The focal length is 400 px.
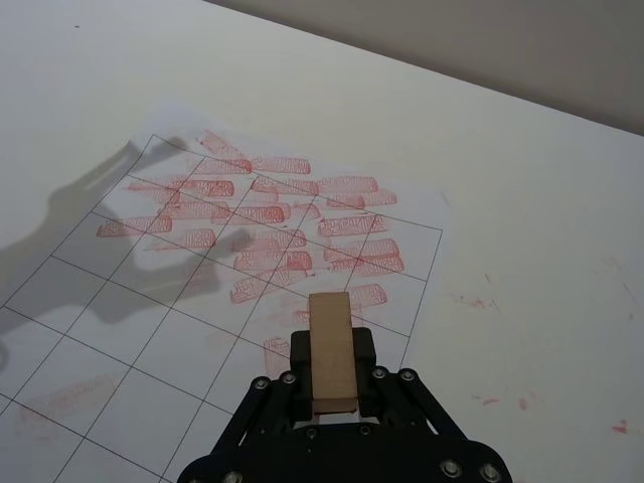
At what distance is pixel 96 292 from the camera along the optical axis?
0.213m

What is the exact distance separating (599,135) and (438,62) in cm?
13.5

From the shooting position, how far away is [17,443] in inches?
7.11

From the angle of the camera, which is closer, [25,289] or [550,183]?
[25,289]

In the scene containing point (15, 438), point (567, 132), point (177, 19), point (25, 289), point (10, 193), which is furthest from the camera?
point (177, 19)

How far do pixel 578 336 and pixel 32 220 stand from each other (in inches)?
12.23

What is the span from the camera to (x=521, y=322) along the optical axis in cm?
20.6

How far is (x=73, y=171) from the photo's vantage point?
9.63 inches

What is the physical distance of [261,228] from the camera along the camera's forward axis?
22.7 cm

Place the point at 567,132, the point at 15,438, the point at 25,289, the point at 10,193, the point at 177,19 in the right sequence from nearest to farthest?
the point at 15,438, the point at 25,289, the point at 10,193, the point at 567,132, the point at 177,19

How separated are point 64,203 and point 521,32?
1.095 feet

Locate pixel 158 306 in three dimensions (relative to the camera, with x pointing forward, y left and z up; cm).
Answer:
(21.0, 8.8, -3.5)

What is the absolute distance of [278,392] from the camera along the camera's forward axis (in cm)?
14.0

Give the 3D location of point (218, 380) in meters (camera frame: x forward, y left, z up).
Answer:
(0.195, 0.052, -0.069)

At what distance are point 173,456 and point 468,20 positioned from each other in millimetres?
344

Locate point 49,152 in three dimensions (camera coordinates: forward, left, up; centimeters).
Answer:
(25.1, 17.6, 5.7)

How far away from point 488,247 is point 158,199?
0.196 metres

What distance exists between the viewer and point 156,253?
222 millimetres

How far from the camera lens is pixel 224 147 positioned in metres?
0.253

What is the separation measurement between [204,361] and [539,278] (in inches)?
7.31

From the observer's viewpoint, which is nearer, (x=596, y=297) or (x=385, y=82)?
(x=596, y=297)

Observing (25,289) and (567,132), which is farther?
(567,132)

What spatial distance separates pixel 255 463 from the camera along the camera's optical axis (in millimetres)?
100
